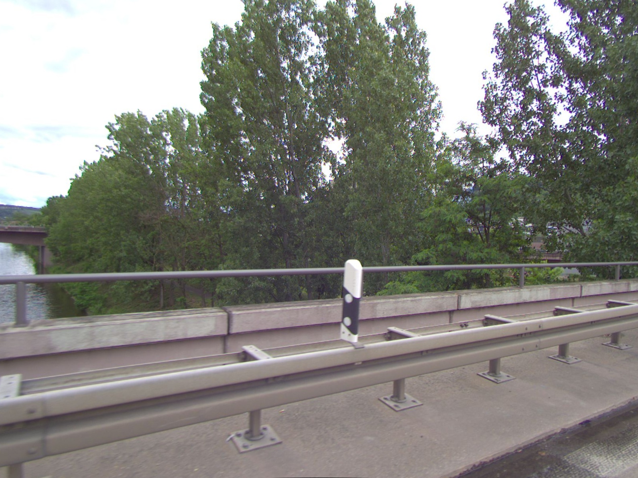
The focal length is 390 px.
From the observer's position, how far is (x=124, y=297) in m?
43.2

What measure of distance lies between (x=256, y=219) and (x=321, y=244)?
6.99 metres

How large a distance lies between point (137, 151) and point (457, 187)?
37.4 m

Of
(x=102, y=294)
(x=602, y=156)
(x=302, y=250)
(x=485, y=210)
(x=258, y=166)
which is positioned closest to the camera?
(x=602, y=156)

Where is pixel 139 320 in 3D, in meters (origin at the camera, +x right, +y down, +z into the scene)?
(-21.96, 9.63, 48.31)

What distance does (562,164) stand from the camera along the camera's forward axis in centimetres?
1239

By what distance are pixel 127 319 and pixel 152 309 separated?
3410 millimetres

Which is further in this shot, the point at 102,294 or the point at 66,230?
the point at 66,230

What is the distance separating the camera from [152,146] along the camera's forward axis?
147 feet

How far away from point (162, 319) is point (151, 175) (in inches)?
631

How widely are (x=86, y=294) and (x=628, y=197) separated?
64018 mm

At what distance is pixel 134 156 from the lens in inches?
1737

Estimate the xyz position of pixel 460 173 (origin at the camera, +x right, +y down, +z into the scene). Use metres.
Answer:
(5.09, -2.27, 14.07)

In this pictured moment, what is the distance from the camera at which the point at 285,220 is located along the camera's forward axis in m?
24.5

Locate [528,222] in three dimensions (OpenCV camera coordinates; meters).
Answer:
(8.64, -0.67, 16.05)

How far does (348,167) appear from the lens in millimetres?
17616

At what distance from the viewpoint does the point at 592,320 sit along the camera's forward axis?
4523mm

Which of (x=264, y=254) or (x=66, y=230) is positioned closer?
(x=264, y=254)

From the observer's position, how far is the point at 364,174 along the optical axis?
50.5 feet

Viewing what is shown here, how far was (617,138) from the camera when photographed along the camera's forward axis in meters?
10.3

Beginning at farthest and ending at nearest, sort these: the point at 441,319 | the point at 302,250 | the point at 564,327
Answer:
1. the point at 302,250
2. the point at 441,319
3. the point at 564,327

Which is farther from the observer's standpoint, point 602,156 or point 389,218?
point 389,218

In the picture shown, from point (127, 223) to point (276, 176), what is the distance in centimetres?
2781
